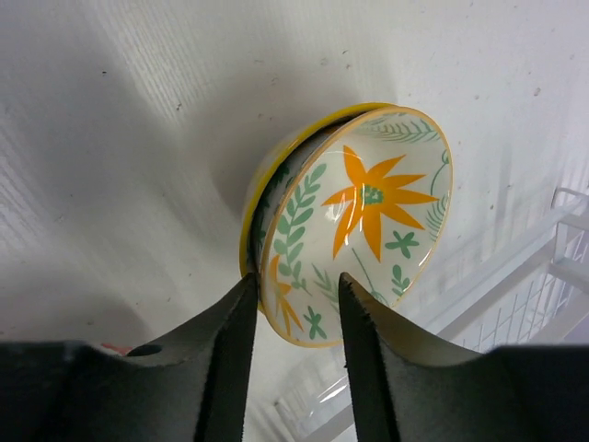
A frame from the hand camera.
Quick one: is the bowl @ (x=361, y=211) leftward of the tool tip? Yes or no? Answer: No.
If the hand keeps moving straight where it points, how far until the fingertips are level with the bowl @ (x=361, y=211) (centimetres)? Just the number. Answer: 6.5
